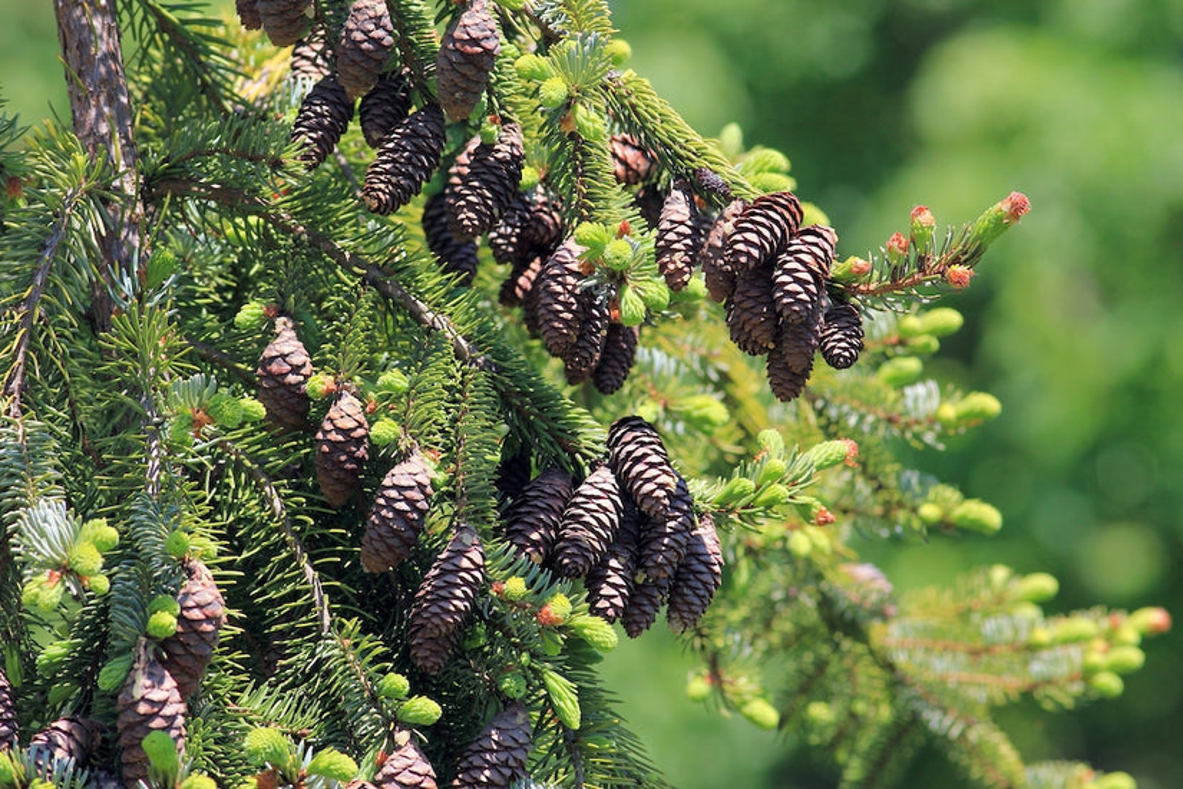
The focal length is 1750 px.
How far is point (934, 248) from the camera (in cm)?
61.9
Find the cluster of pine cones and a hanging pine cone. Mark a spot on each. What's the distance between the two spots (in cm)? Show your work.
Cluster of pine cones: at (623, 534), depth ≈ 63.9 cm
Hanging pine cone: at (445, 600), depth ≈ 59.8 cm
Offset in the image plane ≈ 6.5 cm
Depth offset = 63.9 - 59.8 = 4.1 cm
Distance = √(offset in the image plane² + depth offset²) = √(6.5² + 4.1²) = 7.7 cm
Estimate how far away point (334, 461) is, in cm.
61.8
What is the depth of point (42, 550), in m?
0.56
